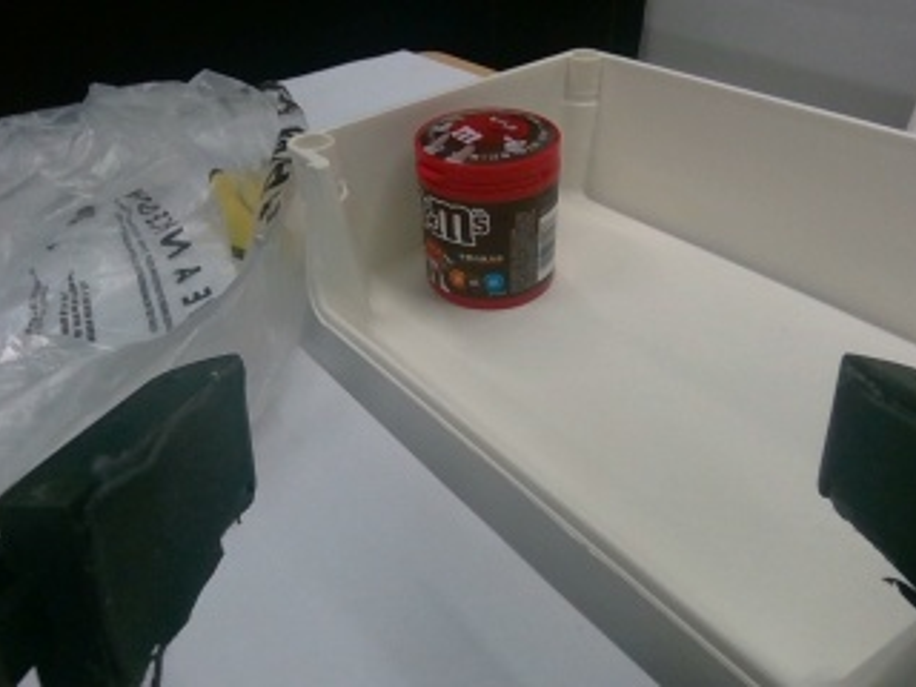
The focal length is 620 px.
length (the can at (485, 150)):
3 inches
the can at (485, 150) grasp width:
2 inches
